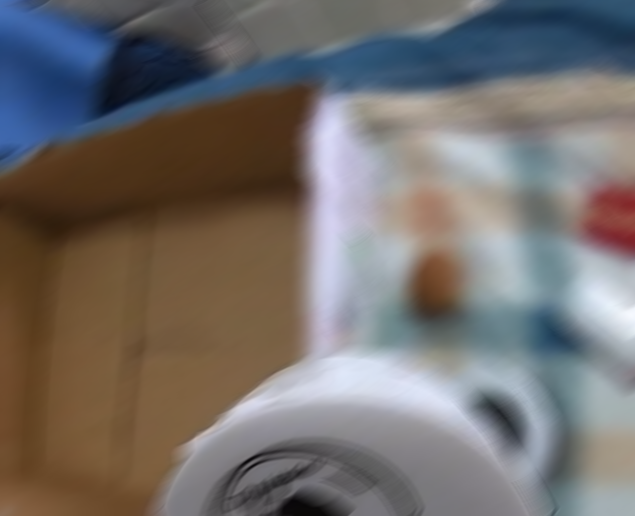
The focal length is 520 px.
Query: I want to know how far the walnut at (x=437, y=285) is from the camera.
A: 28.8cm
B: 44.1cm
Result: A
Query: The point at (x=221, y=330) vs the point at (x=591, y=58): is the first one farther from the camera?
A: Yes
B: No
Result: A
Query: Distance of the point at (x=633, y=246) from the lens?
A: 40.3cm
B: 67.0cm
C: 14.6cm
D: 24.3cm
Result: D
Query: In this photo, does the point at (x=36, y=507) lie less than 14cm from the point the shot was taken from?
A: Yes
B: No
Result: B
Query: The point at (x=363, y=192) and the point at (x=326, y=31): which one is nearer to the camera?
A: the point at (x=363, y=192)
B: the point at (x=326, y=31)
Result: A
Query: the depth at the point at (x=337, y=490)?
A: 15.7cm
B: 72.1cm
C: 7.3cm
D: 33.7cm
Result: C
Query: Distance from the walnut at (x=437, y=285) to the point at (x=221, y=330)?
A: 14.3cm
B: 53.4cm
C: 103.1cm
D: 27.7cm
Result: A
